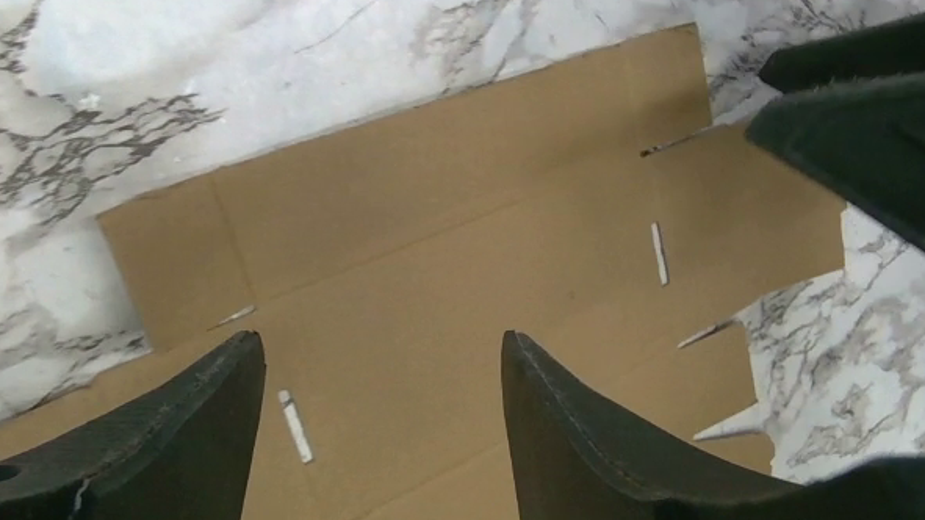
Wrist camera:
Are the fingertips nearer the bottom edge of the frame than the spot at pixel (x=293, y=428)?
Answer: nope
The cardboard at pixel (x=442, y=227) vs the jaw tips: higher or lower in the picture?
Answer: higher
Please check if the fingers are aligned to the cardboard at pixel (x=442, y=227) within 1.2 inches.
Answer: nope
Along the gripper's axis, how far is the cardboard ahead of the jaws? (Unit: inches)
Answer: 3.6
